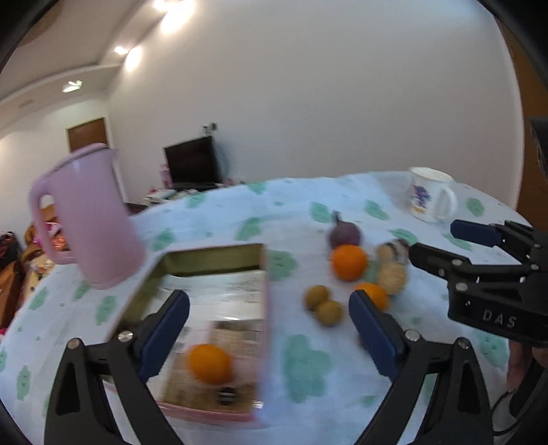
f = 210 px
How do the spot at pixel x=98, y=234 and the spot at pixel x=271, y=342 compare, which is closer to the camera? the spot at pixel x=271, y=342
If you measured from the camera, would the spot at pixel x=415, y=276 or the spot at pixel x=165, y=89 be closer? the spot at pixel x=415, y=276
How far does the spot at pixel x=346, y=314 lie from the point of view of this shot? 19.6 centimetres
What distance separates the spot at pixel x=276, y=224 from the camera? 38.9 centimetres
